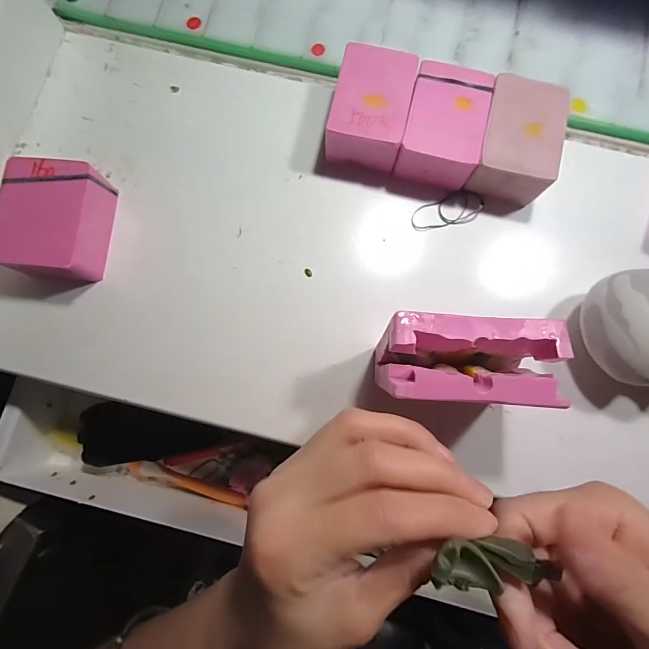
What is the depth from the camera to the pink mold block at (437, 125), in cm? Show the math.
Opposite edges: (460, 67), (431, 185)
Physical span across the line of sight ≈ 8.2 cm
Span in pixels = √((460 - 431)² + (185 - 67)²) = 122 px
Focal length ≈ 360 px
Depth = focal length × physical span / span in pixels = 360 × 8.2 / 122 = 24.2 cm
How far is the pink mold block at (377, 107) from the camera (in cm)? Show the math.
Opposite edges: (383, 47), (356, 164)
Physical span across the line of sight ≈ 8.1 cm
Span in pixels = √((383 - 356)² + (164 - 47)²) = 120 px
Depth = focal length × physical span / span in pixels = 360 × 8.1 / 120 = 24.3 cm
